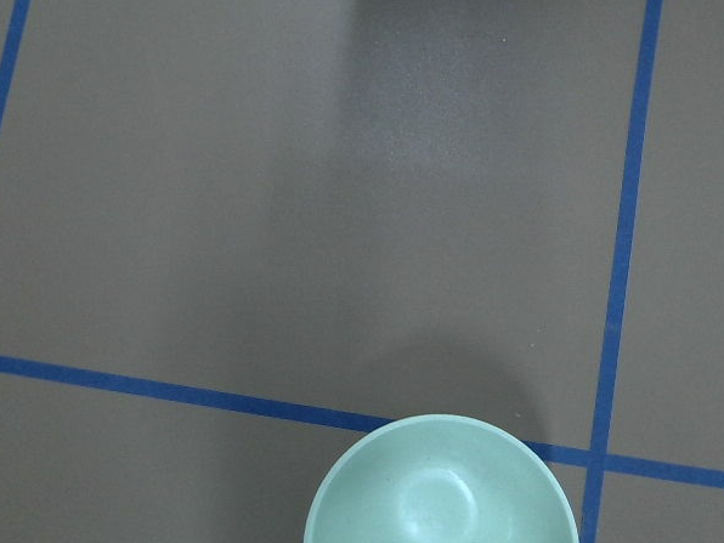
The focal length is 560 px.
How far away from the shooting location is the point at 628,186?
0.342m

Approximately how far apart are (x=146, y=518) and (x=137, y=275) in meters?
0.145

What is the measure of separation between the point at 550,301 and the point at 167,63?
283 millimetres

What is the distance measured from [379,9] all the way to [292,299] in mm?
193

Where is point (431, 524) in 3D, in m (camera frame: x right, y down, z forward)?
(0.040, 0.145, 0.324)

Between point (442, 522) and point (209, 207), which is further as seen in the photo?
point (209, 207)

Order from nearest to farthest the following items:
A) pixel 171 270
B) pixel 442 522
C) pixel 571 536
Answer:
pixel 571 536, pixel 442 522, pixel 171 270

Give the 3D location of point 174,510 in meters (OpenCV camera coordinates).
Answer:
(-0.111, 0.142, 0.335)

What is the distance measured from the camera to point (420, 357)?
1.110ft

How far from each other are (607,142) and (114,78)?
0.314 meters

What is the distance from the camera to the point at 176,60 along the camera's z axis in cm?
35.7

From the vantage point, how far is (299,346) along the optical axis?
34.1 centimetres

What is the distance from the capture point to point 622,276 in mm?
338

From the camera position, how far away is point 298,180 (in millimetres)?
349

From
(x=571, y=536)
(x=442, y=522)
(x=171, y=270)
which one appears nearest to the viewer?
(x=571, y=536)

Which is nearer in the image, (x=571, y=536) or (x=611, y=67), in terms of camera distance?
(x=571, y=536)

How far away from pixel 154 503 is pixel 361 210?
0.702ft

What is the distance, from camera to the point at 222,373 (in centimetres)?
34.1

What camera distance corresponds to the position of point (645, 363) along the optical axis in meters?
0.334

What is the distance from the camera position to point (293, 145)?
0.351 m

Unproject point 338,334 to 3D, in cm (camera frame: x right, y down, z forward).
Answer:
(-1.4, 3.8, 34.1)

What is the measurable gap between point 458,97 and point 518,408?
0.195 metres

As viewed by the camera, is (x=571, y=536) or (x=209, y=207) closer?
(x=571, y=536)
